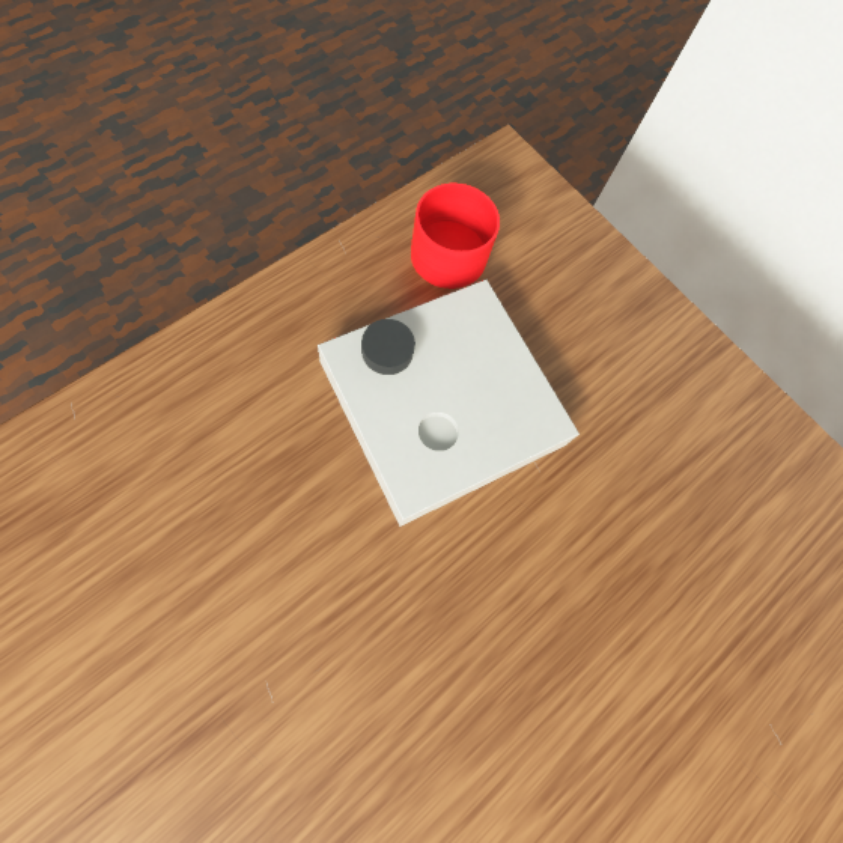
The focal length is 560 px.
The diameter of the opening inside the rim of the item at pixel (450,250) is 2.1 in.
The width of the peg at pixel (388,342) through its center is 1.3 in.
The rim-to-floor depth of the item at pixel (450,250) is 1.5 in.
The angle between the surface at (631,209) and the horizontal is 90 deg.
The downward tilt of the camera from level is 70 deg.
